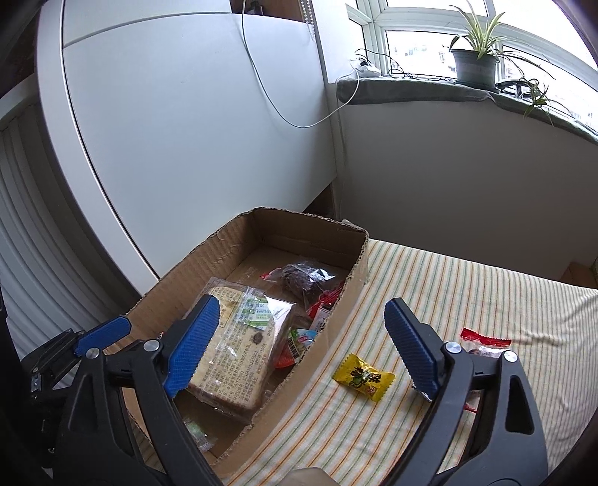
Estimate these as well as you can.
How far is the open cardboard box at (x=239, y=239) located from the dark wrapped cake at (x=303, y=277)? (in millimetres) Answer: Estimated: 114 millimetres.
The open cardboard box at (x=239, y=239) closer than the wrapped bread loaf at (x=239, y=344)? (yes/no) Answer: No
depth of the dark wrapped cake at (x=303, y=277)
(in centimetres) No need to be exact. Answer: Roughly 22 centimetres.
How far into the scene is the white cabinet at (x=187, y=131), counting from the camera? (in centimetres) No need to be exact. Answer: The camera is 30 centimetres from the white cabinet at (x=187, y=131).
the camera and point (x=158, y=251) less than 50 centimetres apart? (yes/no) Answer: Yes
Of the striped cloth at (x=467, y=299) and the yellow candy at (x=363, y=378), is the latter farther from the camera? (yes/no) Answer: No
